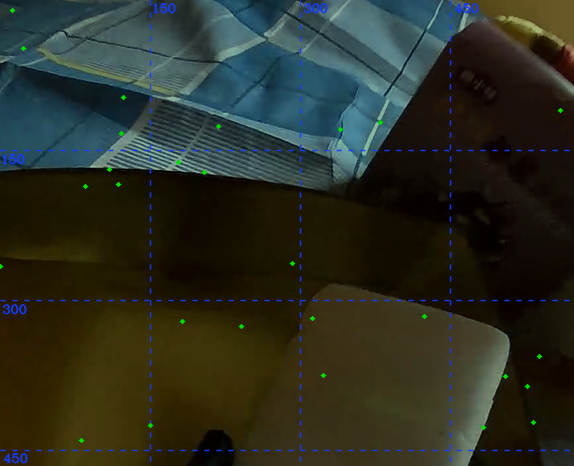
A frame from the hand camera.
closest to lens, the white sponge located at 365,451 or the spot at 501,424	the white sponge located at 365,451
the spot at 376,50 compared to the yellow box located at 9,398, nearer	the yellow box located at 9,398
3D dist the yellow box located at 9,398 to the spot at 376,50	41.7 cm
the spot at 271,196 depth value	14.7 cm
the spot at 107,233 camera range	15.5 cm
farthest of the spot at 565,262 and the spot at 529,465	the spot at 565,262
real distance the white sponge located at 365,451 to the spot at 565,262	12.4 cm
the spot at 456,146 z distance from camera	14.7 cm
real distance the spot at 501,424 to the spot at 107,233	16.5 cm
